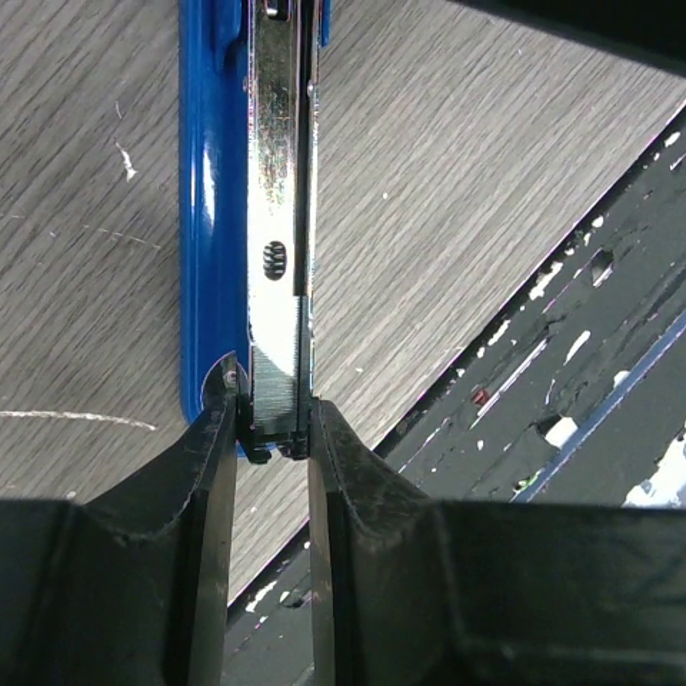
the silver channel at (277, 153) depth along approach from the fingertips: 28 mm
